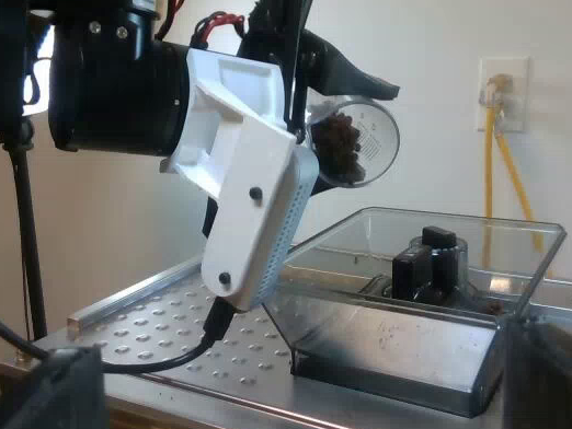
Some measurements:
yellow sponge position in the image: Not in frame.
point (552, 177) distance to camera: 1099 mm.
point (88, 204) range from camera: 1625 mm.
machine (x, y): (174, 327)
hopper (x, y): (395, 349)
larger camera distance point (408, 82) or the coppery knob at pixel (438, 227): Not in frame.
